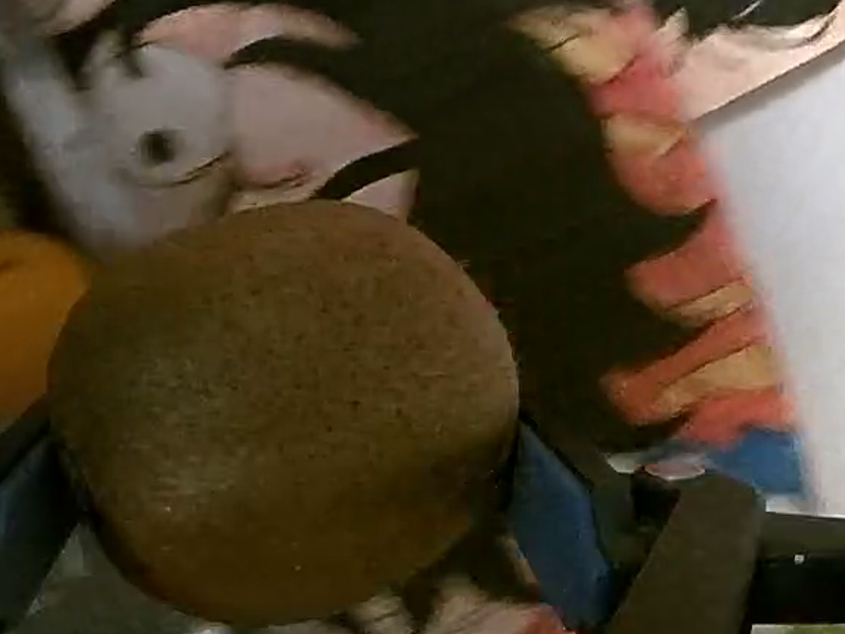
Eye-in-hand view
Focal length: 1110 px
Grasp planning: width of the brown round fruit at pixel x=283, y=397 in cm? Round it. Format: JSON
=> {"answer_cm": 5}
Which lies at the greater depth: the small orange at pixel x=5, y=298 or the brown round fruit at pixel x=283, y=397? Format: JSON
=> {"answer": "small orange"}
